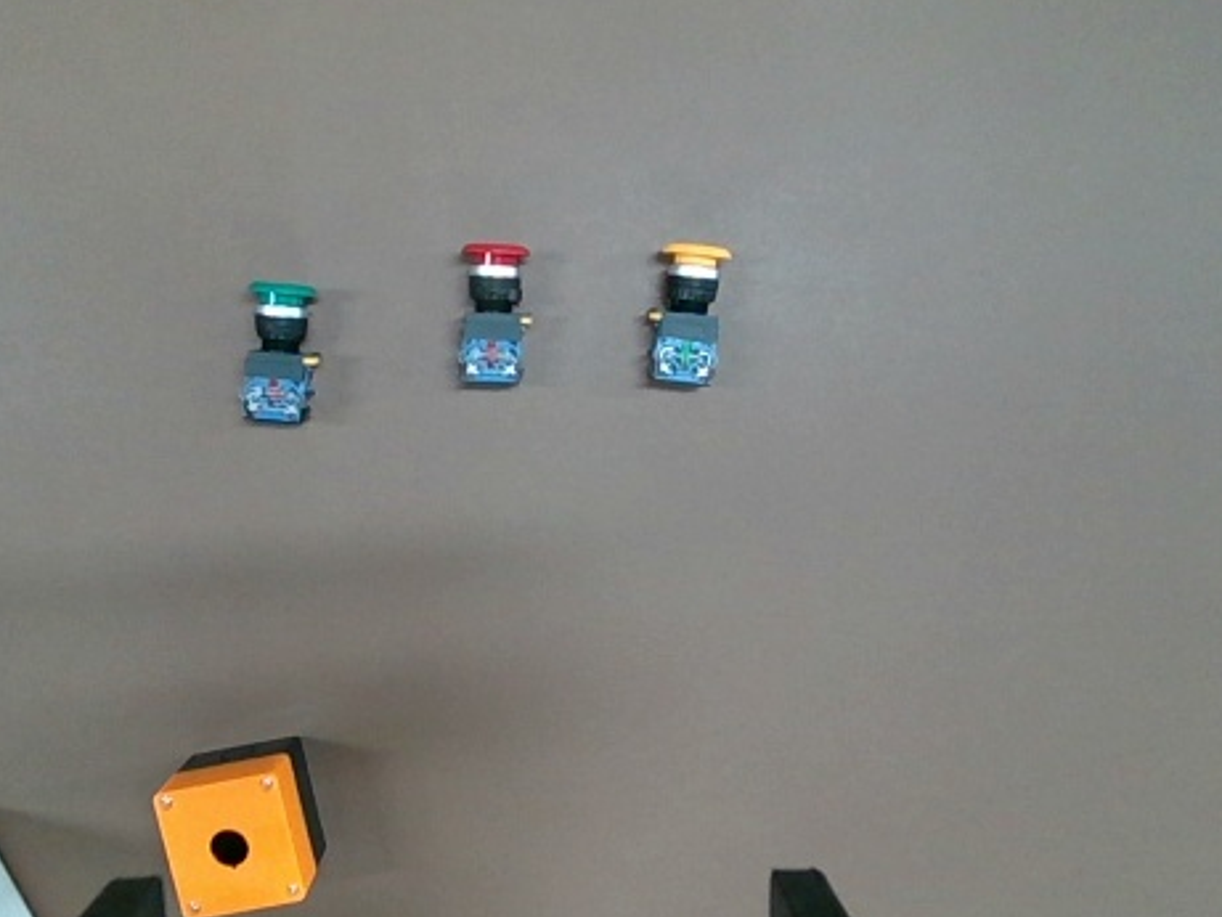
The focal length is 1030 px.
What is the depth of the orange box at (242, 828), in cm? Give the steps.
Actual span: about 8.5 cm
Opposite edges: (165, 846), (315, 813)
Apparent span = sqrt((315 - 165)^2 + (846 - 813)^2) = 154 px
Depth = focal length * actual span / apparent span = 1030 * 8.5 / 154 = 56.9 cm
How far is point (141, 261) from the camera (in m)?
0.60
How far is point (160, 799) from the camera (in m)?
0.58
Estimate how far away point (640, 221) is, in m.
0.60
